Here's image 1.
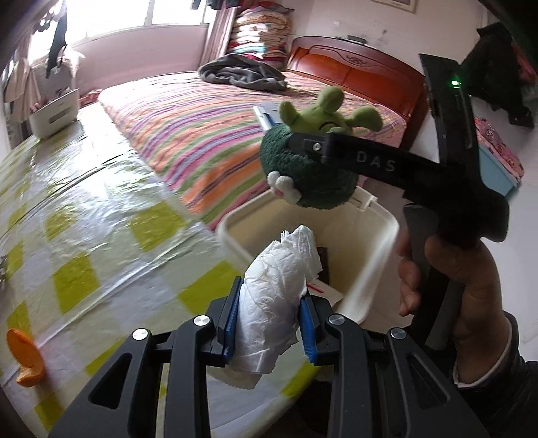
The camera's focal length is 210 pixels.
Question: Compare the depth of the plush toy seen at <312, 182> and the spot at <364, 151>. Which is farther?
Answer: the plush toy seen at <312, 182>

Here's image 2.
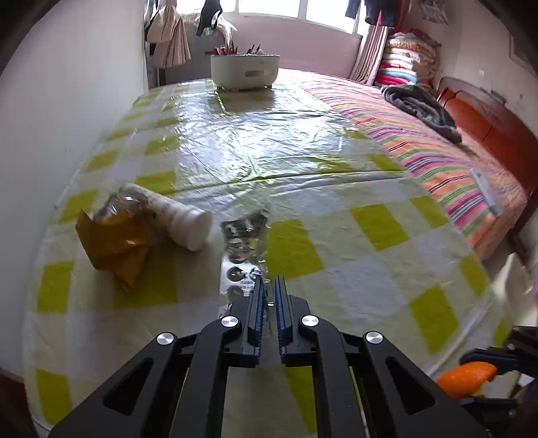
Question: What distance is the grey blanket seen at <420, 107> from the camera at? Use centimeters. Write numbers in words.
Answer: sixty-three centimetres

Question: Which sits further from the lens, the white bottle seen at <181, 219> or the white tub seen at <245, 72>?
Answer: the white tub

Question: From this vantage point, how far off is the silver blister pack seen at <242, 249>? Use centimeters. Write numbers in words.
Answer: fifteen centimetres

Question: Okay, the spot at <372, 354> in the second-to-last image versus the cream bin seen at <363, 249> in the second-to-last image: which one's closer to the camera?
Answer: the spot at <372, 354> in the second-to-last image

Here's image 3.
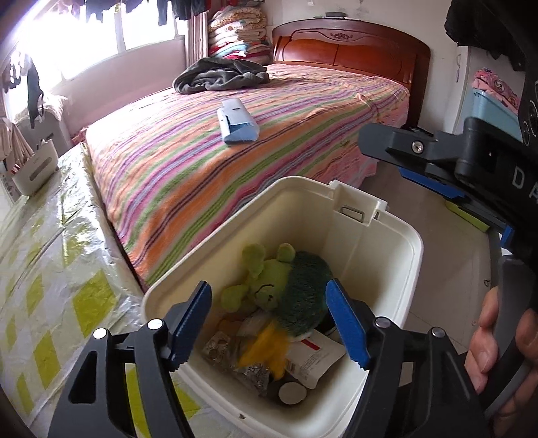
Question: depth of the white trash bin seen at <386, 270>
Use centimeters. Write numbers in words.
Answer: twenty centimetres

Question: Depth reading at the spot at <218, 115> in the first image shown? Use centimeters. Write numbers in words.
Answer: forty-one centimetres

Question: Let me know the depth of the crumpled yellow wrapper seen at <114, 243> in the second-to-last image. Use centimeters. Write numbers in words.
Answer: eleven centimetres

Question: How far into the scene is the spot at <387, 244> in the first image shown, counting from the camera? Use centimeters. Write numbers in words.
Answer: twenty-four centimetres

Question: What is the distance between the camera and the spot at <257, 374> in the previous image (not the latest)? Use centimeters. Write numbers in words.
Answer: ten centimetres

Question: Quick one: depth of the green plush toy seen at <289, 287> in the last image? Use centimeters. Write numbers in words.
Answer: twenty-one centimetres

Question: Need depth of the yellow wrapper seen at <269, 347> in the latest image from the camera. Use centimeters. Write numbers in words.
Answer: twenty centimetres

